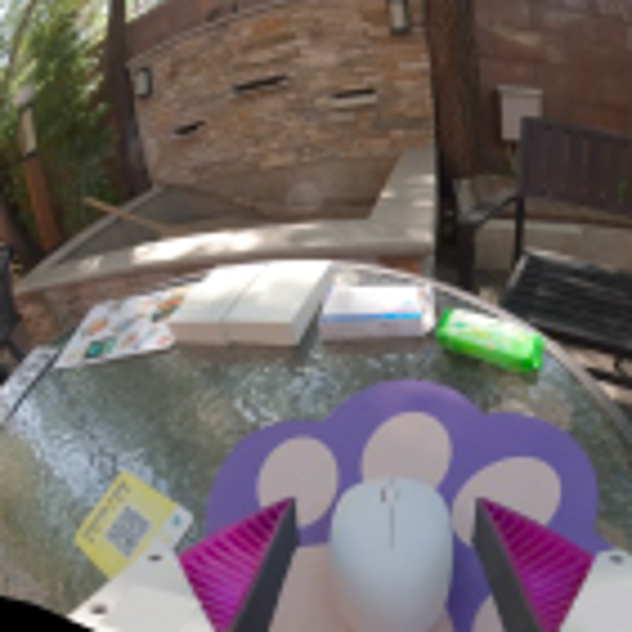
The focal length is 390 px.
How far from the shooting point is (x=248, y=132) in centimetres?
293.1

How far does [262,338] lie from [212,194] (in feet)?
10.527

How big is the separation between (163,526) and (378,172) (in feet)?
9.599

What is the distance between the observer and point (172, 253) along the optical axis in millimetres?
1523

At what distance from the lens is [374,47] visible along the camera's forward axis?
2303 millimetres

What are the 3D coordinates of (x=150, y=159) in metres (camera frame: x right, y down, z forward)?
(-1.625, -1.513, 3.276)

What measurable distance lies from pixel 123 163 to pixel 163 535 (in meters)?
3.881

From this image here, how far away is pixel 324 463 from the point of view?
9.61 inches

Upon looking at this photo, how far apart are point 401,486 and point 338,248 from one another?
1.083 metres

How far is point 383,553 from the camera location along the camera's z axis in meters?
0.147

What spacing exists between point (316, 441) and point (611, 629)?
8.77 inches

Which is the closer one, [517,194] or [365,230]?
[517,194]

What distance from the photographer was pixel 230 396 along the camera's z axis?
0.324 m

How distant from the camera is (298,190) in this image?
10.107ft

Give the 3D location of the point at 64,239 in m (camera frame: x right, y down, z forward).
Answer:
(-2.342, -0.761, 2.982)

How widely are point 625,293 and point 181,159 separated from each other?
344.0 centimetres

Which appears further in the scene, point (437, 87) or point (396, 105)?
point (396, 105)

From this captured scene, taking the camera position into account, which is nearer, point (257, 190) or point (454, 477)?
point (454, 477)

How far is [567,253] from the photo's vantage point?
1742 mm

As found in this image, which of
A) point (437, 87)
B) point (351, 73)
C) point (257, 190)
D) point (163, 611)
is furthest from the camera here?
point (257, 190)

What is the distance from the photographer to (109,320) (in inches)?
19.93

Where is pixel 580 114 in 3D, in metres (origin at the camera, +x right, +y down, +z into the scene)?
(1.943, -1.684, 2.236)

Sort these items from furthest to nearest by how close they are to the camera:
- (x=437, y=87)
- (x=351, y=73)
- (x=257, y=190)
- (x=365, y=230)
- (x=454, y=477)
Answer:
(x=257, y=190), (x=351, y=73), (x=437, y=87), (x=365, y=230), (x=454, y=477)
